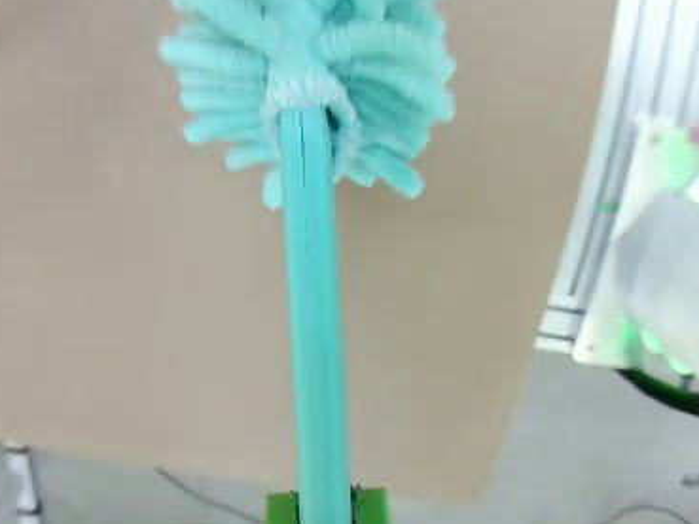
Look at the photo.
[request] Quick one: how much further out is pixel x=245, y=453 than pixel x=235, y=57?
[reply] about 15.8 inches
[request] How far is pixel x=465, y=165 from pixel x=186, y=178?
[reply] about 7.1 inches
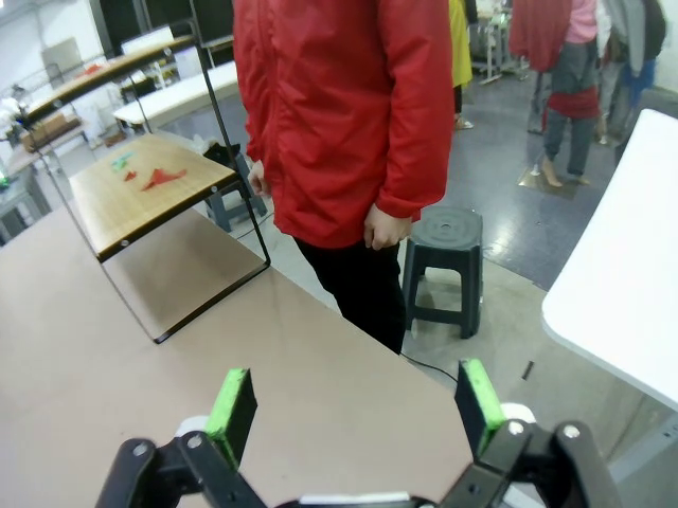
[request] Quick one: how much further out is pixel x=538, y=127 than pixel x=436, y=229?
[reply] about 55.8 inches
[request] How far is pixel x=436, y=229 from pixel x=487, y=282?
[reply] about 17.9 inches
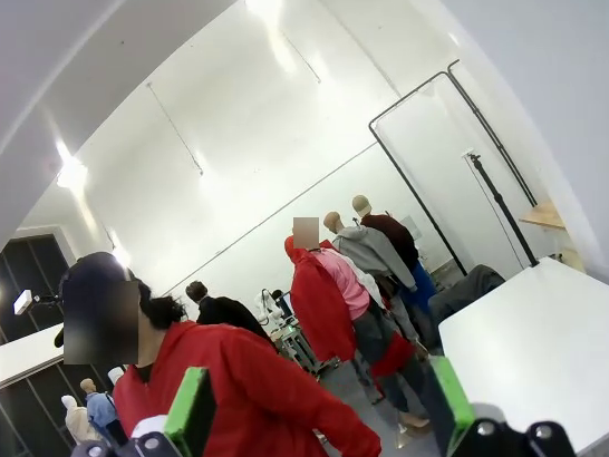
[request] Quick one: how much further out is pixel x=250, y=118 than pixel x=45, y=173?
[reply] about 163.6 inches
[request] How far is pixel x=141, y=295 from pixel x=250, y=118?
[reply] about 212.6 inches
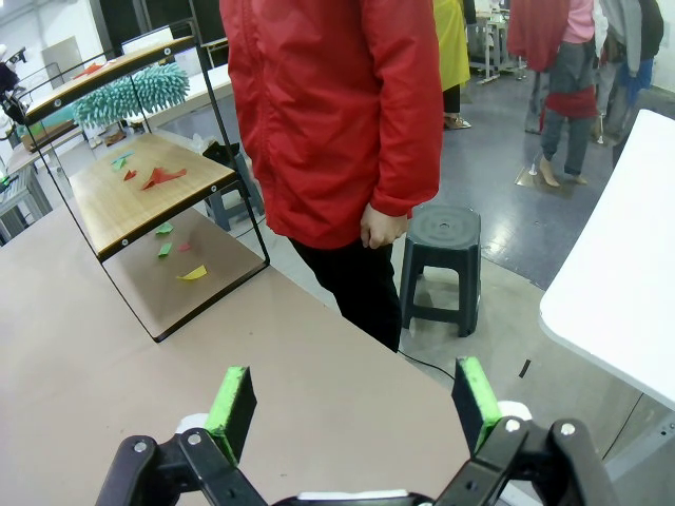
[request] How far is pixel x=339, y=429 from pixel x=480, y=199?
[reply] about 81.0 inches
